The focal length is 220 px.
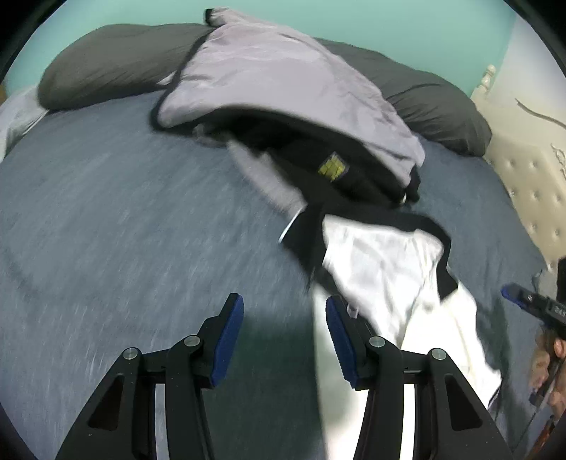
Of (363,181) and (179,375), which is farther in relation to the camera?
(363,181)

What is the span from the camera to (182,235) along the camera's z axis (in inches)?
8.15

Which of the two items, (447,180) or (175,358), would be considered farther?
(447,180)

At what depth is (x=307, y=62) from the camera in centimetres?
27.4

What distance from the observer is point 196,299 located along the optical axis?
17.5cm

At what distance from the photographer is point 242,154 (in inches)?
11.08

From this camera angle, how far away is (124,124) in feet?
0.992

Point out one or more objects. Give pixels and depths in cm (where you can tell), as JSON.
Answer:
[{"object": "blue-grey bed", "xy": [123, 230], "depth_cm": 19.3}, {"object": "teal wall", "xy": [389, 21]}, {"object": "grey garment", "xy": [283, 78], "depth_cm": 25.4}]

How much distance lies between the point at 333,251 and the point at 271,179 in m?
0.123

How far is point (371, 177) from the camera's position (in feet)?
0.842

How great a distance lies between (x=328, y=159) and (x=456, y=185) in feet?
1.630

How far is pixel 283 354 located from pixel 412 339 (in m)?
0.134

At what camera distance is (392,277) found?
0.684 ft

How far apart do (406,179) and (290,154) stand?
19.0 centimetres

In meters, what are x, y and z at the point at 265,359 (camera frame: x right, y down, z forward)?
(-0.014, 0.097, 0.160)

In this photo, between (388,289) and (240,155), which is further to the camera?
(240,155)

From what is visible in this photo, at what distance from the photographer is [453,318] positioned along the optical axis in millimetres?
214

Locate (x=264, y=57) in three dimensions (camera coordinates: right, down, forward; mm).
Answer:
(-31, -305, 266)
